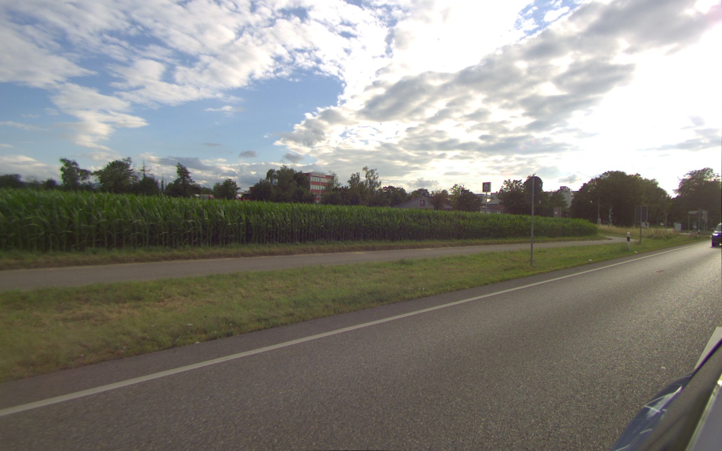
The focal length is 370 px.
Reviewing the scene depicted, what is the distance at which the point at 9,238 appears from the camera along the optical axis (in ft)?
33.7

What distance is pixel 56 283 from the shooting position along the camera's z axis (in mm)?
8276

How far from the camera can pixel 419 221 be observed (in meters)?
22.6

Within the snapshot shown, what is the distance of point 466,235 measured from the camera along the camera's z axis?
24.8m

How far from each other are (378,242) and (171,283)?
11.1 meters

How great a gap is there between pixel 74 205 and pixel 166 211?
2.96 m

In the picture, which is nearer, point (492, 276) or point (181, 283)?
point (181, 283)

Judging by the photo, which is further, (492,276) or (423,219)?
(423,219)

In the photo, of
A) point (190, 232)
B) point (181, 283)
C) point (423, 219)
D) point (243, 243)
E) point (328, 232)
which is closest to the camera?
point (181, 283)

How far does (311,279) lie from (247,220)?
7.00 meters

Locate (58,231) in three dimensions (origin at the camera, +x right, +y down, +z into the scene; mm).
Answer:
(-9165, 307, 11509)

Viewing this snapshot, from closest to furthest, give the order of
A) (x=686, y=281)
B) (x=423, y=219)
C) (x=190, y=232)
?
1. (x=686, y=281)
2. (x=190, y=232)
3. (x=423, y=219)

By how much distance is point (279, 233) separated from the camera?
18.2 m

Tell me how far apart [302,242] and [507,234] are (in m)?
18.2

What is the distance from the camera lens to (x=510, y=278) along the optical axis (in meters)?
10.1

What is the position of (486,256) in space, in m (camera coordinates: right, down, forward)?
(5.89, 1.53, 16.95)

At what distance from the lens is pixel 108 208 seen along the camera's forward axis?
1222 centimetres

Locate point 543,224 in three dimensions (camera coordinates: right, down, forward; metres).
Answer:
(16.18, 0.25, 32.24)

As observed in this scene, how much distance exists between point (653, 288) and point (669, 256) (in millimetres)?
11405

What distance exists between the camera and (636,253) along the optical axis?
18.4m

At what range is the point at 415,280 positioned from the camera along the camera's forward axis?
9.71 meters

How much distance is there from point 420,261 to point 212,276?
7.61 metres

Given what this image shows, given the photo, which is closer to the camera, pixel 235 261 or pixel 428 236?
pixel 235 261
